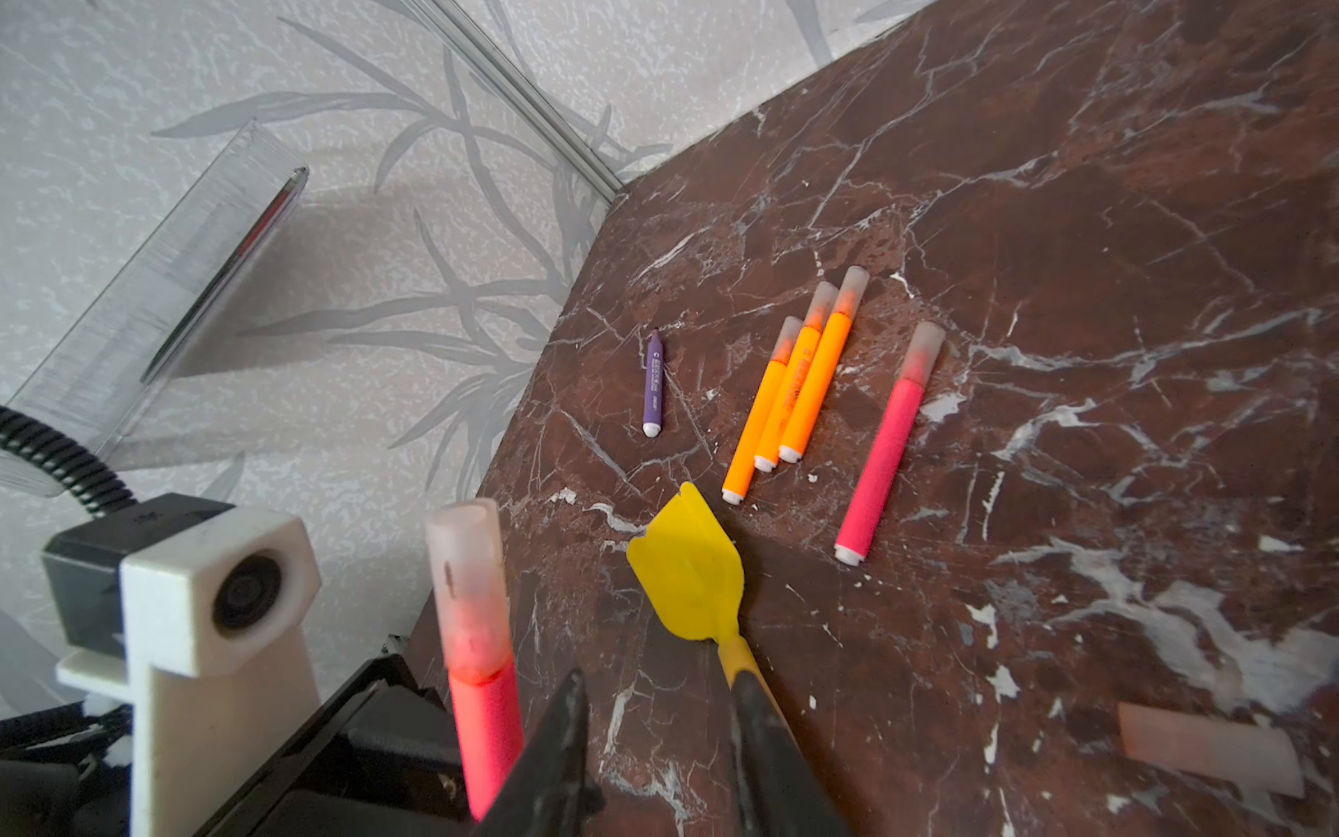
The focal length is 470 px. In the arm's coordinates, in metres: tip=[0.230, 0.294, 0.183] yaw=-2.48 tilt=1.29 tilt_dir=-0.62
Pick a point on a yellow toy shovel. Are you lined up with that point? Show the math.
Yellow toy shovel: at (689, 572)
Spot straight below the gripper: (944, 767)
Offset right in the picture ~ -0.115 m
Offset up in the picture ~ 0.109 m
Picture right, in the arm's axes = (cos(yaw), sin(yaw)) = (cos(-2.48), sin(-2.48)) = (-0.789, -0.614)
Picture up, in the arm's axes = (-sin(yaw), cos(yaw)) = (0.614, -0.789)
Move = offset right * picture right + offset up * picture up = -0.115 * (-0.789, -0.614) + 0.109 * (0.614, -0.789) = (0.158, -0.015) m
New position = tip + move = (0.230, 0.294) + (0.158, -0.015) = (0.388, 0.279) m
Length of the move = sqrt(0.158**2 + (-0.015)**2) = 0.159 m
Lined up (within 0.02 m)? 0.159 >= 0.02, so no
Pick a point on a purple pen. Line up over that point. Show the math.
Purple pen: at (654, 384)
Spot straight below the gripper: (944, 767)
Offset right in the picture ~ -0.138 m
Offset up in the picture ~ 0.281 m
Picture right, in the arm's axes = (cos(yaw), sin(yaw)) = (cos(-2.48), sin(-2.48)) = (-0.789, -0.614)
Picture up, in the arm's axes = (-sin(yaw), cos(yaw)) = (0.614, -0.789)
Move = offset right * picture right + offset up * picture up = -0.138 * (-0.789, -0.614) + 0.281 * (0.614, -0.789) = (0.281, -0.137) m
New position = tip + move = (0.230, 0.294) + (0.281, -0.137) = (0.511, 0.157) m
Length of the move = sqrt(0.281**2 + (-0.137)**2) = 0.313 m
Lined up before moving (within 0.02 m)? 0.313 >= 0.02, so no
